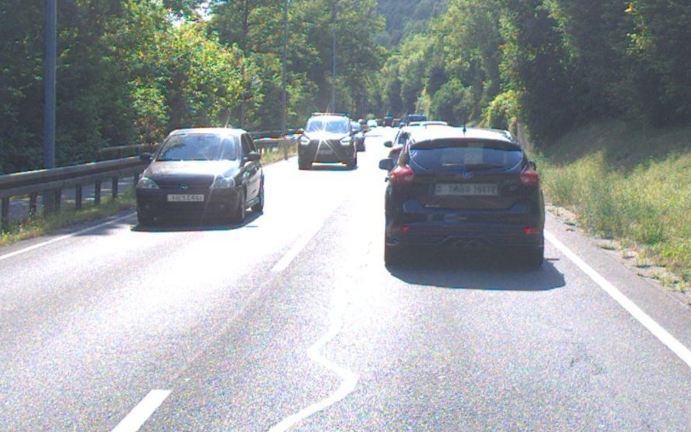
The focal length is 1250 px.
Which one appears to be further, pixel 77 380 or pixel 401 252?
pixel 401 252

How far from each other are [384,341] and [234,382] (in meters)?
1.63

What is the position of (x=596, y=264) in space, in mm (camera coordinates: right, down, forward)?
(2803, 517, 13832)

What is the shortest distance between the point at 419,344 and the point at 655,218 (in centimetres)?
788

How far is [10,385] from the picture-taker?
305 inches

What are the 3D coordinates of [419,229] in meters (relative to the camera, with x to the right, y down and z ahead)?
(0.76, 0.14, 13.06)

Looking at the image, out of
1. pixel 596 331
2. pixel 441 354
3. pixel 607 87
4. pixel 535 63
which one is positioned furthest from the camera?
pixel 535 63

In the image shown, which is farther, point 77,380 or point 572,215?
point 572,215

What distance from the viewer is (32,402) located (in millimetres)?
7161

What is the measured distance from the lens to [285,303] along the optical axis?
10.8 m

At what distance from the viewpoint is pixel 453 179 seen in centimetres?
1301

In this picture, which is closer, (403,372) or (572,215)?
(403,372)

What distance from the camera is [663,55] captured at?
2874 centimetres

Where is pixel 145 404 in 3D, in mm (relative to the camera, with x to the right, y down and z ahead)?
(-1064, 954, 6890)

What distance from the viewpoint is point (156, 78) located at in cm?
4837

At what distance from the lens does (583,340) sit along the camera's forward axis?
29.6 ft

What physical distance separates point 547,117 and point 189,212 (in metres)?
24.8

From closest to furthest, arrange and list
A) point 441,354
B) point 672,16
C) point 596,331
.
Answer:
1. point 441,354
2. point 596,331
3. point 672,16

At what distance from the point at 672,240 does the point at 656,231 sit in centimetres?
77

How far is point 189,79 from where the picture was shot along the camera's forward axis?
4944 cm

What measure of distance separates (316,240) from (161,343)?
316 inches

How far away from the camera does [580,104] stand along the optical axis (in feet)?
142

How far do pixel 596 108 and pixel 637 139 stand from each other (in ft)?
34.4
